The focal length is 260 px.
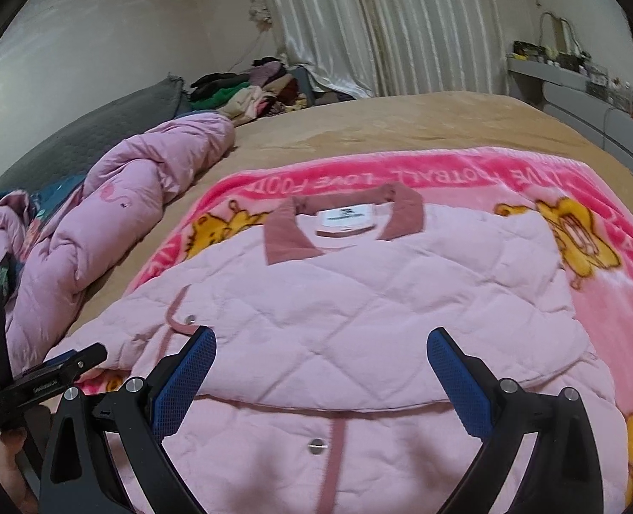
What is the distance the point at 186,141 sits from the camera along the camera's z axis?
790mm

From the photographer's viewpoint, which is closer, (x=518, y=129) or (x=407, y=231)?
(x=407, y=231)

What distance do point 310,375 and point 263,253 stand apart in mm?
214

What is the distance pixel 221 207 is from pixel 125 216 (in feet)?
1.08

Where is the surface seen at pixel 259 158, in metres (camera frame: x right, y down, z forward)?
(-0.202, -0.345, 0.858)

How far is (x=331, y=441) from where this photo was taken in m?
0.17

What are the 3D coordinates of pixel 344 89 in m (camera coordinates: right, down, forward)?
(0.242, -1.480, 1.969)

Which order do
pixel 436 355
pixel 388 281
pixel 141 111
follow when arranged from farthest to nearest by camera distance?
1. pixel 141 111
2. pixel 388 281
3. pixel 436 355

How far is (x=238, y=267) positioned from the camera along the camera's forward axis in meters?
0.36

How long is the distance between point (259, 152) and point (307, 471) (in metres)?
0.97

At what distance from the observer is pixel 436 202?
0.40 m

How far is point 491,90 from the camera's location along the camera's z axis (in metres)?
1.72

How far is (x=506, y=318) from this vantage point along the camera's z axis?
0.18 m

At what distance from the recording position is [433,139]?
607mm

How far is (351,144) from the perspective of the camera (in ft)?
2.36

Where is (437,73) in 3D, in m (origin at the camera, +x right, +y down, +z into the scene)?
(1.117, -1.715, 1.803)

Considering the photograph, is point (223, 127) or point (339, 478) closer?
point (339, 478)

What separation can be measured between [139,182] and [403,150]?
752 mm

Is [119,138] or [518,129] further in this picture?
[119,138]

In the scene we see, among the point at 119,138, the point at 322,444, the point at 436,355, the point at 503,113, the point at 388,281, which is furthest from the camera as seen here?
the point at 119,138

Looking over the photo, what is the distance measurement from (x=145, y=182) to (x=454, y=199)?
81.3 centimetres

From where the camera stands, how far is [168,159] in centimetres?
71.8

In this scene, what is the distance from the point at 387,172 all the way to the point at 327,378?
43.6 centimetres
